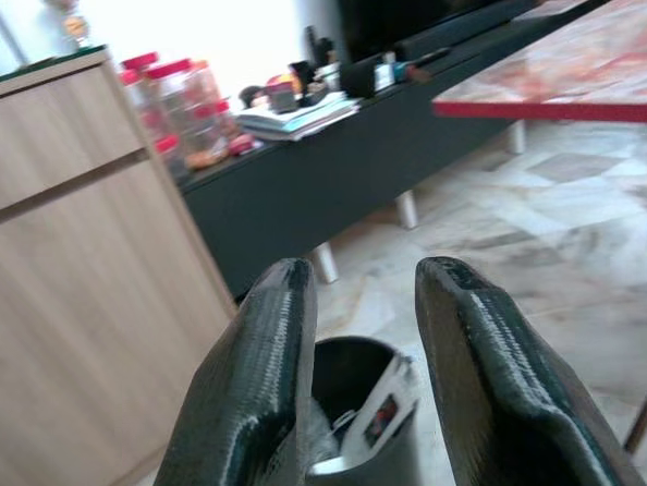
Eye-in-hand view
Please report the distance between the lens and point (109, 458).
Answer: 93.9 cm
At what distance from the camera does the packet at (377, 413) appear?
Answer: 76.4 cm
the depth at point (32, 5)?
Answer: 107.2 cm
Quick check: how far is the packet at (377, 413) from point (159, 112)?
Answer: 80.6 cm
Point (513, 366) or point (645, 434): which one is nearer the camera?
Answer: point (513, 366)
